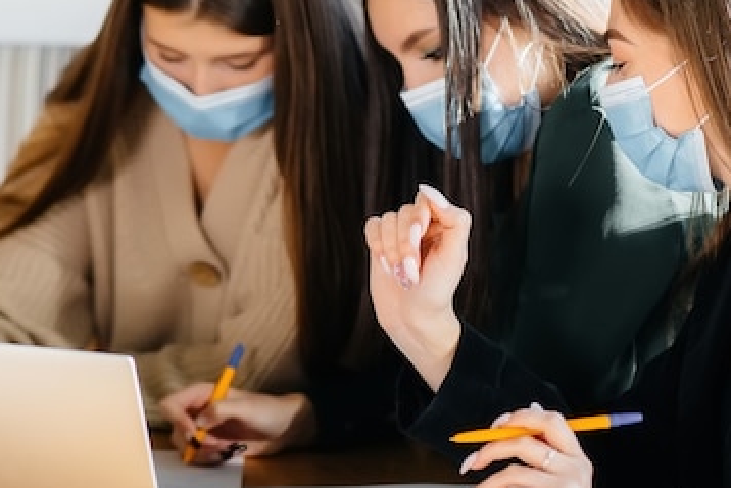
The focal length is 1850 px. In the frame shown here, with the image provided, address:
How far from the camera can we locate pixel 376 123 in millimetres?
1837

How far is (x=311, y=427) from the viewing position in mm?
1733

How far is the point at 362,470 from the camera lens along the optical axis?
165 cm

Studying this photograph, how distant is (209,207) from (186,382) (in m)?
0.23

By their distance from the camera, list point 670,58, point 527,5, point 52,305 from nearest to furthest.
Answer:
point 670,58 → point 527,5 → point 52,305

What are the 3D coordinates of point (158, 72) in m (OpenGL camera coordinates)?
(-0.22, 0.18, -1.94)

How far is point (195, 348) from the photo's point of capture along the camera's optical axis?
1967 mm

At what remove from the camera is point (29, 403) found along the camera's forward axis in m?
1.21

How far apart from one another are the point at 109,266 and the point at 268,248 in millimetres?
215

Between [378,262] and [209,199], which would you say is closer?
[378,262]

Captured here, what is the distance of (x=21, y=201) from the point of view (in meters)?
2.07

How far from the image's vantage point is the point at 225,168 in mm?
2029

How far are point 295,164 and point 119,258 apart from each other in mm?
265

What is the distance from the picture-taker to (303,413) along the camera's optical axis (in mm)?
1726

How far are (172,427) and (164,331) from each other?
1.03 feet

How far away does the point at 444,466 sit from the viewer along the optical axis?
1654mm

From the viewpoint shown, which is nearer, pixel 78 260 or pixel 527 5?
pixel 527 5

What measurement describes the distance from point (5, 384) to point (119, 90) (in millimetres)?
858

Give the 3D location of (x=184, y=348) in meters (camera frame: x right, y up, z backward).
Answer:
(-0.19, -0.11, -1.97)

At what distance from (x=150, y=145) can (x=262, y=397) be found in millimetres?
447

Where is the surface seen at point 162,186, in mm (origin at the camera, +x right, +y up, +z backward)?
(-225, 63, -2063)

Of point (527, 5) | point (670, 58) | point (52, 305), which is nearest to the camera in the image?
point (670, 58)

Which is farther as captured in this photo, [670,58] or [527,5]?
[527,5]
